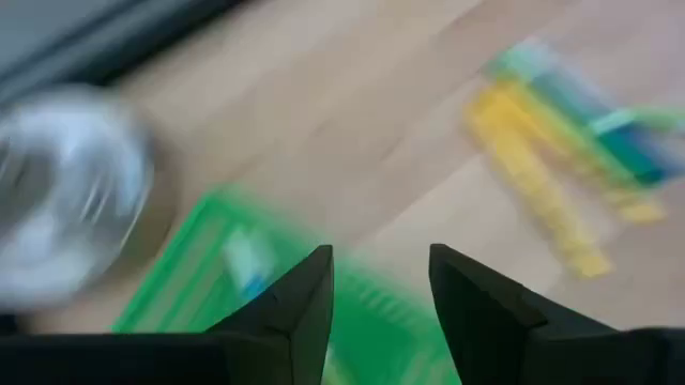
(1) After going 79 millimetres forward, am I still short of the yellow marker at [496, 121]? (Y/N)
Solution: Y.
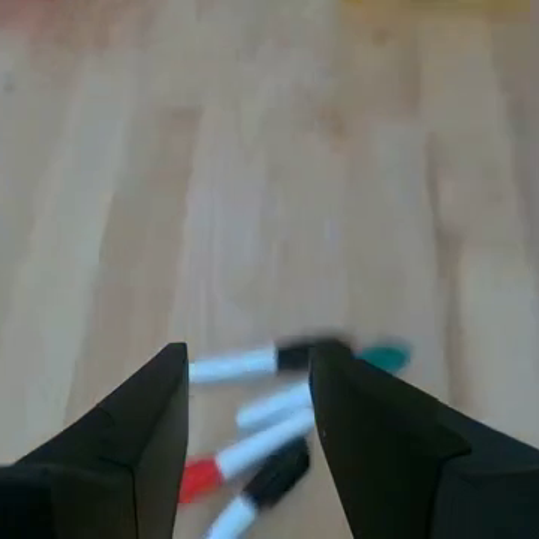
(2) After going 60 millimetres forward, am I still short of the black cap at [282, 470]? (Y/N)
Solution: Y.
